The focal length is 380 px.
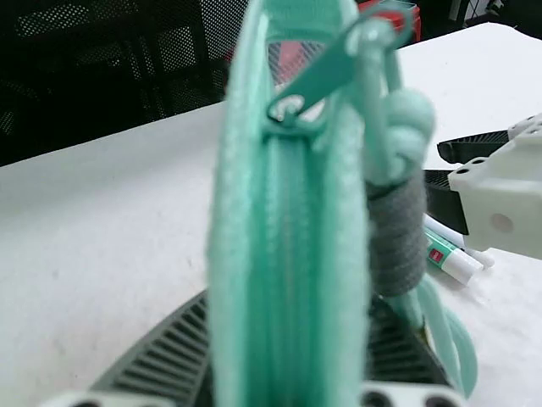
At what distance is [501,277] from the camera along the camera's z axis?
313 millimetres

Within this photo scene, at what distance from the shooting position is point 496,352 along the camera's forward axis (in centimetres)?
27.2

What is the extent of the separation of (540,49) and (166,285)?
0.631 metres

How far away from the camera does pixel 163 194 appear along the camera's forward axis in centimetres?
43.3

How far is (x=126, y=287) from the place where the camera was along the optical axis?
1.145 ft

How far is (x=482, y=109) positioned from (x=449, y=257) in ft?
0.846

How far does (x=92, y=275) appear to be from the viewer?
363 millimetres

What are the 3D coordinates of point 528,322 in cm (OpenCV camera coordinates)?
(19.0, 8.5, 28.3)

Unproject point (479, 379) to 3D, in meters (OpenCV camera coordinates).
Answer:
(0.141, 0.117, 0.260)

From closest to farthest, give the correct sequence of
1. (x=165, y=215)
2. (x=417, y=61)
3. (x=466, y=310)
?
(x=466, y=310) → (x=165, y=215) → (x=417, y=61)

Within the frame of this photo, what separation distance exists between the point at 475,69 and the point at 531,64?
7.8cm

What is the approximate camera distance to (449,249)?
1.045ft

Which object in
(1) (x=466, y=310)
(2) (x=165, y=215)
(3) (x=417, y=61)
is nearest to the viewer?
(1) (x=466, y=310)

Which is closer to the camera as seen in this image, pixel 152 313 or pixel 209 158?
pixel 152 313

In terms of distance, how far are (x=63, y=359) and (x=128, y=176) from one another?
222 mm

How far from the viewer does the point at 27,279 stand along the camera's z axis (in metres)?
0.367

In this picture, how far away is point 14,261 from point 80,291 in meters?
0.094

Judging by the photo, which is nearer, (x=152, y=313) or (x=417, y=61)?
(x=152, y=313)

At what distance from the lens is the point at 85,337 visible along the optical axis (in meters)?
0.317

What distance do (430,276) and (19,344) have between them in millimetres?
348

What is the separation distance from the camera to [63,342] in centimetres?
31.6

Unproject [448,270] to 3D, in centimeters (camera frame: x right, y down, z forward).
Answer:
(14.5, 5.2, 31.6)
